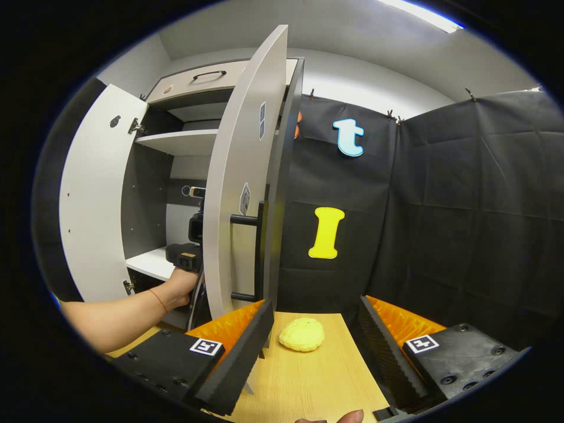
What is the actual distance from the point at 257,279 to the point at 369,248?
1041 mm

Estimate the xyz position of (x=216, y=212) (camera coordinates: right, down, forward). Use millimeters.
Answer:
(-55, 1, 151)

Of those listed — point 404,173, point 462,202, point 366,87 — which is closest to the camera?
point 462,202

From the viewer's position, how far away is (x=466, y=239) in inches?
18.64

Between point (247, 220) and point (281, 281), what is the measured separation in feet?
3.014

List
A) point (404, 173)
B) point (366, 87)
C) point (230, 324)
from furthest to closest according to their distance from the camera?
point (366, 87) > point (404, 173) > point (230, 324)

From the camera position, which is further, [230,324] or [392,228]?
[392,228]

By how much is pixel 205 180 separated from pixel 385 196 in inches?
39.72

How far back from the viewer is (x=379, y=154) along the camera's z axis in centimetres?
102.9

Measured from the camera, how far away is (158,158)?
613 mm

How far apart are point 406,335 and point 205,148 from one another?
0.728 metres

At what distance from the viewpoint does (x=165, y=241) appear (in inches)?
29.18

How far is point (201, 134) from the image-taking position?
441 millimetres

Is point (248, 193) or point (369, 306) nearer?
point (369, 306)

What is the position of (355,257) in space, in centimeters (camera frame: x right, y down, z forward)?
(43.2, 31.0, 103.2)

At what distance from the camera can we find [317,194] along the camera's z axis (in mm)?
995

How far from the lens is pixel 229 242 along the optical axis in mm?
184

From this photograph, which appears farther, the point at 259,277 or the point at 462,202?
the point at 462,202

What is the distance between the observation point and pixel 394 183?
1.009 meters

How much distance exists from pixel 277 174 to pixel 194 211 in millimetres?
533

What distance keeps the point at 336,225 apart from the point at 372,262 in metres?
0.384

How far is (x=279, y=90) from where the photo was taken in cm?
32.2

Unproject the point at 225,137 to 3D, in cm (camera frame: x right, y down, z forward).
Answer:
(-5.1, -7.2, 14.7)
